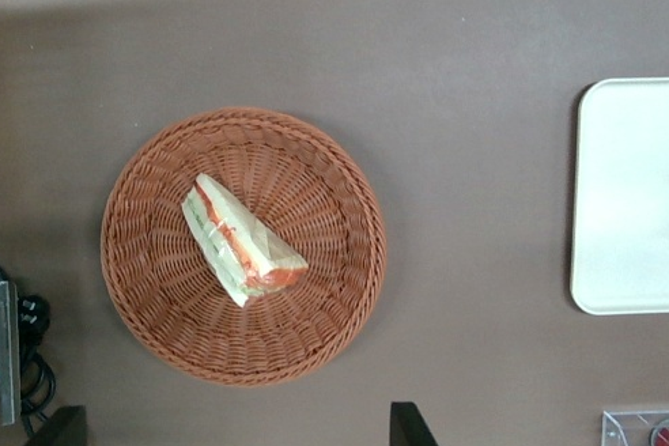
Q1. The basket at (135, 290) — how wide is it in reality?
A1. 29.1 cm

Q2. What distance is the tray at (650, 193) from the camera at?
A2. 58.8 cm

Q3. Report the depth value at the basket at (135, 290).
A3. 56.3 cm

